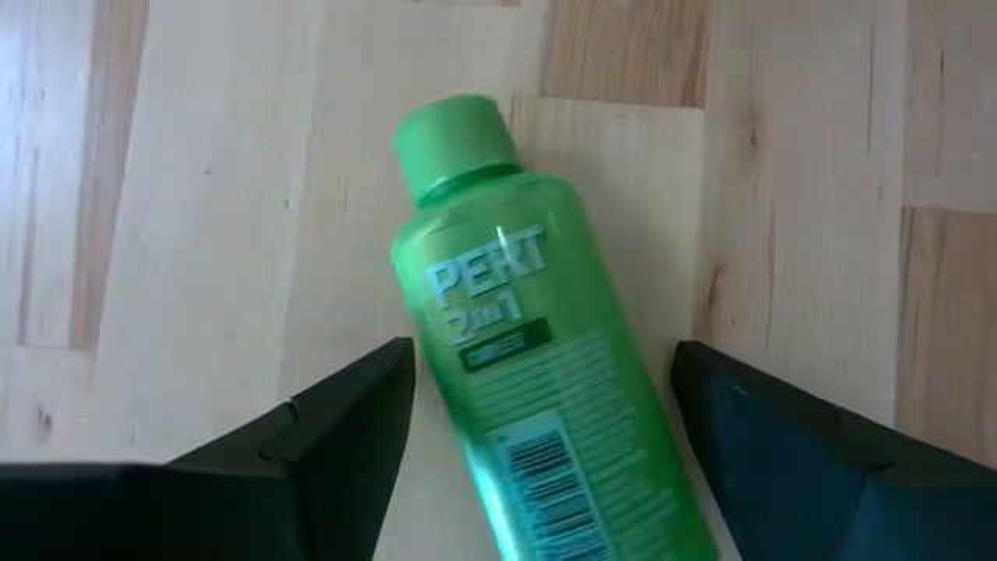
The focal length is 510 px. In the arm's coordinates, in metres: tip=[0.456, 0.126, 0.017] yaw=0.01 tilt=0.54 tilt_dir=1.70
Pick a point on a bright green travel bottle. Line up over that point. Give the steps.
Bright green travel bottle: pixel (527, 342)
Going straight down, the gripper lands at: (548, 372)
Offset right in the picture ~ -0.004 m
Offset up in the picture ~ 0.004 m
Picture right, in the arm's axes = (cos(yaw), sin(yaw)) = (cos(0.01), sin(0.01)) = (1.000, 0.010)
Picture up, in the arm's axes = (-sin(yaw), cos(yaw)) = (-0.010, 1.000)
Move = offset right * picture right + offset up * picture up = -0.004 * (1.000, 0.010) + 0.004 * (-0.010, 1.000) = (-0.004, 0.004) m
Target = tip + move = (0.456, 0.126) + (-0.004, 0.004) = (0.452, 0.130) m
Distance to move = sqrt((-0.004)**2 + 0.004**2) = 0.006 m
Lined up before moving (within 0.02 m)? 0.006 < 0.02, so yes
